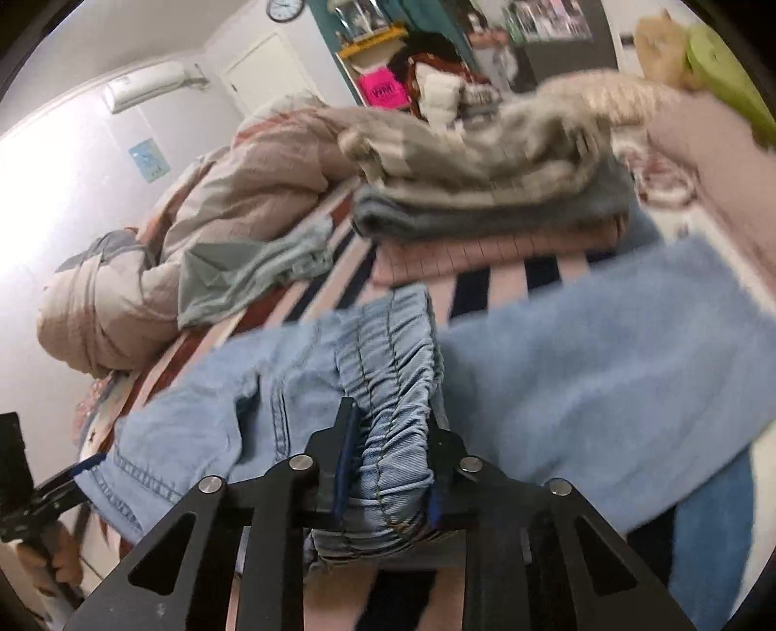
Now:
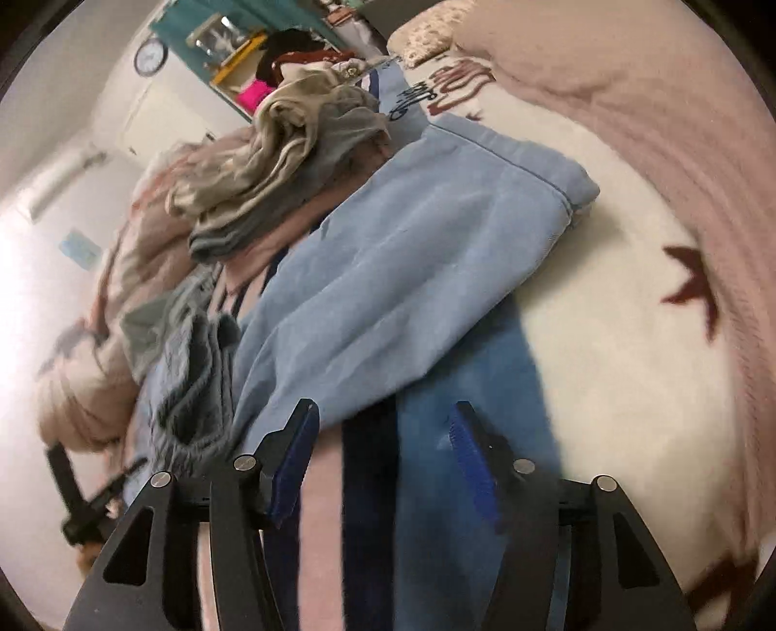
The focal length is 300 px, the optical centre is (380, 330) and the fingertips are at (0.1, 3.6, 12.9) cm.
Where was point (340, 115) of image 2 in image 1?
[612, 166]
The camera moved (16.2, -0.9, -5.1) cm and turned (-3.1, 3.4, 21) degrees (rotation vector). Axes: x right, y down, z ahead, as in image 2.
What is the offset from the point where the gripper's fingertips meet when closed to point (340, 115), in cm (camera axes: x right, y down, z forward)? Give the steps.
Match in image 1: (612, 166)
Lens distortion: too large to triangulate
Estimated depth ≈ 21.8 cm
Right of the camera ≈ -3.6 cm
Down from the camera ≈ -19.5 cm
From the fingertips = (right, down, depth) - fingertips = (-3.6, -19.5, 21.8) - (0.1, 3.6, 12.9) = (-3.7, -23.1, 8.9) cm
Between the fingers? no
